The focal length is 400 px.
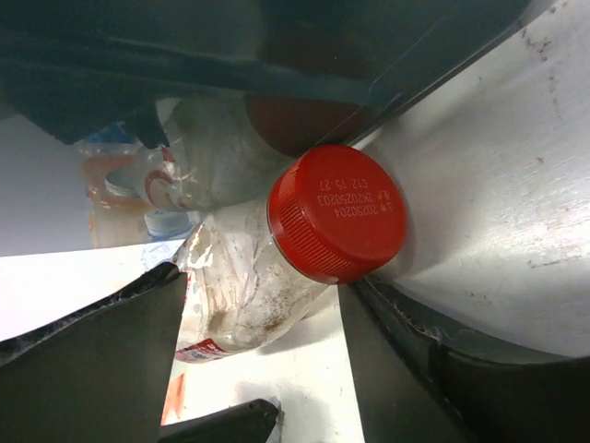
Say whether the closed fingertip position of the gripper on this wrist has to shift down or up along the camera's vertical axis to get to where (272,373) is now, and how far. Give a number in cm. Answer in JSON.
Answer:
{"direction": "down", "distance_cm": 6.4}

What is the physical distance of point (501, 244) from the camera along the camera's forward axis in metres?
0.10

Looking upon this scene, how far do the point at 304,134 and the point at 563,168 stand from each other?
67 millimetres

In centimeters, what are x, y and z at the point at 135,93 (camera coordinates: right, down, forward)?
(-3.3, -2.6, 7.9)

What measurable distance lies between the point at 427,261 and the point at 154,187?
3.82 inches

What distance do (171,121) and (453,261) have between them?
86 millimetres

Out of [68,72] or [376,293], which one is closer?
[68,72]

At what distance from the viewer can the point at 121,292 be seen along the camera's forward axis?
0.345 ft

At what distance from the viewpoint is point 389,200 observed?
0.12m

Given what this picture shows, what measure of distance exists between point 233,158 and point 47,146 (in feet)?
0.17

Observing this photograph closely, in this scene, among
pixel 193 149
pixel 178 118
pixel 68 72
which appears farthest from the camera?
pixel 193 149

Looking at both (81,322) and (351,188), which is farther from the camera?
(351,188)

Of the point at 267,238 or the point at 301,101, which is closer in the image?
the point at 301,101

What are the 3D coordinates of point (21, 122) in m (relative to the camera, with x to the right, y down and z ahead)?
(-0.057, -0.021, 0.079)

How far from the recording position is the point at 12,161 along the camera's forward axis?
0.315 feet

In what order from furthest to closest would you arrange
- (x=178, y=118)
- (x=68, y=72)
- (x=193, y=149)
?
(x=193, y=149) → (x=178, y=118) → (x=68, y=72)

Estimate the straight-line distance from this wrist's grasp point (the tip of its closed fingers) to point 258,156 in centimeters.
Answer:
4.4

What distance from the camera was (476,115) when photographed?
0.11 metres

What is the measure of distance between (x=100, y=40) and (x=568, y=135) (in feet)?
0.32

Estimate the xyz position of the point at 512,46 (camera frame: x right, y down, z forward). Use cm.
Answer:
(5.4, -4.4, 10.2)

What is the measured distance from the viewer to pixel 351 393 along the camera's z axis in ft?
0.52

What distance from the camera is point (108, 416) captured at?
7.8cm

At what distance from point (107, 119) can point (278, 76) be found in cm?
3.9

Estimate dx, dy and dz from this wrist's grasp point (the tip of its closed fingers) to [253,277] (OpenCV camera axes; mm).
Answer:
(-1, 0, -22)

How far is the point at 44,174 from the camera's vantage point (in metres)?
0.11

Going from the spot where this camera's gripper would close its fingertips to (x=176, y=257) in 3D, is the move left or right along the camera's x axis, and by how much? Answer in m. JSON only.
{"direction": "left", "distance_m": 0.036}

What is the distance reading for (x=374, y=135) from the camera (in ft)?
0.48
